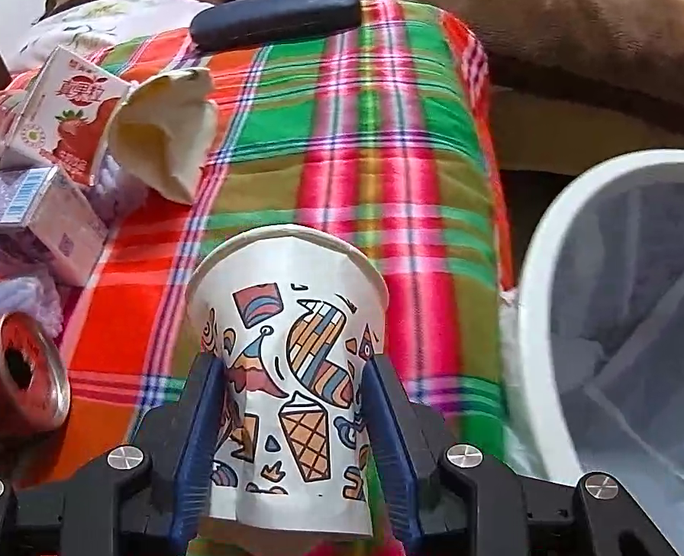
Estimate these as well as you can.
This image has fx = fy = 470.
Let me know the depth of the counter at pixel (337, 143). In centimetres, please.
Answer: Around 24 cm
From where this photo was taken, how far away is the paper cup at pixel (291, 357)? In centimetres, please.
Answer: Around 11 cm
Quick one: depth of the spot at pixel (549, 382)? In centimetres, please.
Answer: Around 14 cm
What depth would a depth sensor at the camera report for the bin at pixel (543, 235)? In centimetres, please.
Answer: Around 18 cm
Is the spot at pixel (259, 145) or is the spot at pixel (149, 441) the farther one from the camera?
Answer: The spot at pixel (259, 145)
